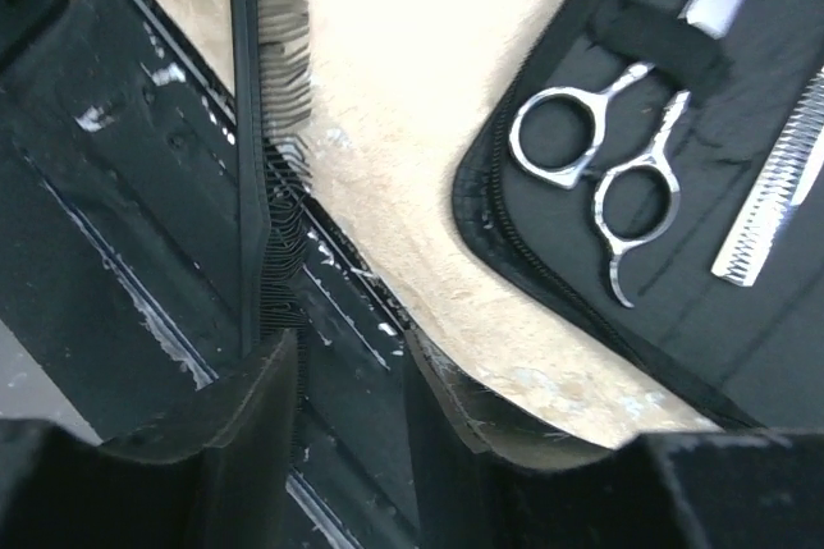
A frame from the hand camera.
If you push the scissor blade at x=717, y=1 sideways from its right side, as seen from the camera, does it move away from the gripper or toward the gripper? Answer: toward the gripper
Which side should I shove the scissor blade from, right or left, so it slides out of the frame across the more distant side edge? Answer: right
